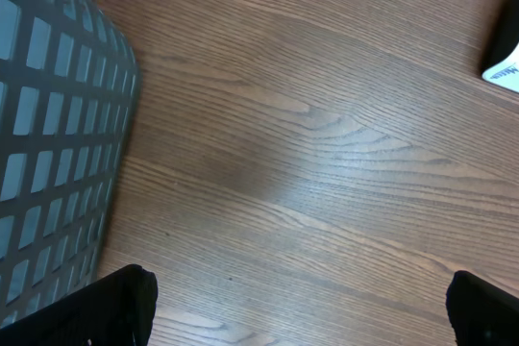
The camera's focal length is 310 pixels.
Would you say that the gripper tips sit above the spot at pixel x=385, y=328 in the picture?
yes

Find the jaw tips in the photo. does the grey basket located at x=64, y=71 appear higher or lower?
higher

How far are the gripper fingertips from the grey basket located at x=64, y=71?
19.3 centimetres

